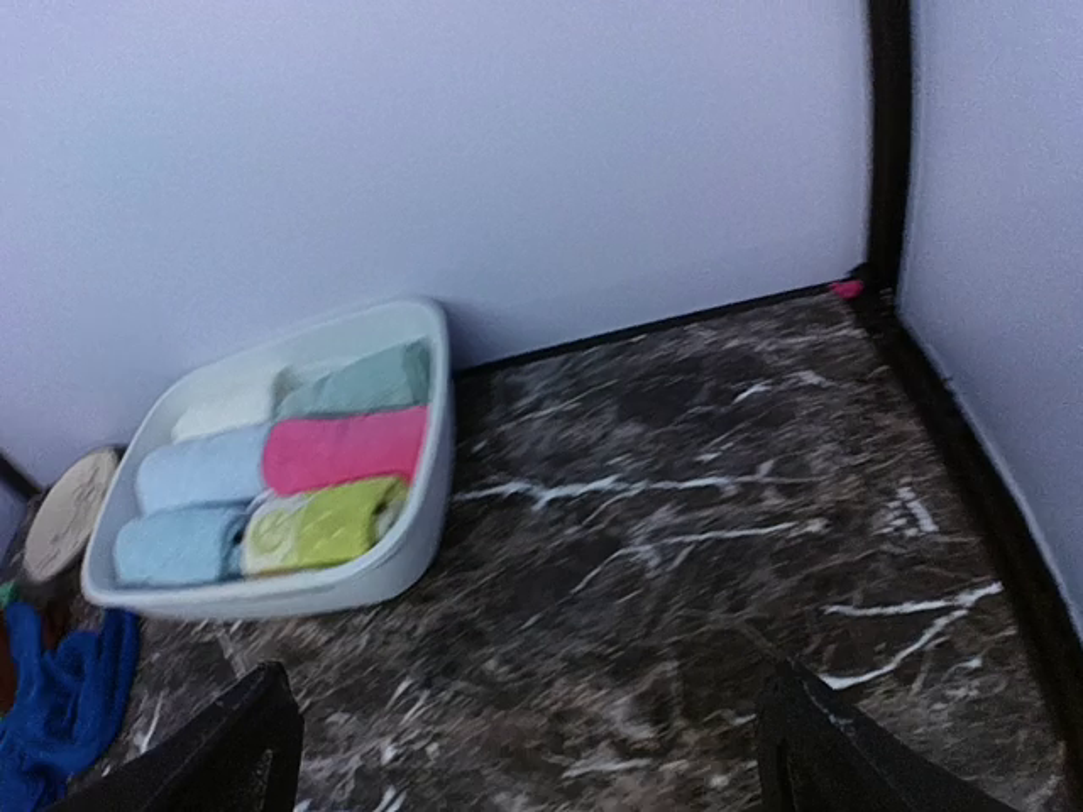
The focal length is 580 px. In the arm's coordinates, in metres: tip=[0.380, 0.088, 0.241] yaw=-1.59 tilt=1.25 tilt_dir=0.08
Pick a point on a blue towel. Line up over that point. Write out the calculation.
Blue towel: pixel (212, 469)
Going straight down, the gripper lands at: (654, 806)
Gap right in the image ≈ -0.330 m
Gap up in the image ≈ 0.250 m
Image right, in the arm's axes = (cos(yaw), sin(yaw)) = (cos(-1.59), sin(-1.59)) = (-0.019, -1.000)
Image up, in the arm's axes = (-sin(yaw), cos(yaw)) = (1.000, -0.019)
Move = gap right × image right + gap up × image up = -0.330 × (-0.019, -1.000) + 0.250 × (1.000, -0.019) = (0.256, 0.325) m
Target = tip + move = (0.380, 0.088) + (0.256, 0.325) = (0.636, 0.413) m
Length of the move = √(0.256² + 0.325²) = 0.414 m
Lined up before the move (within 0.02 m)? 0.414 ≥ 0.02, so no
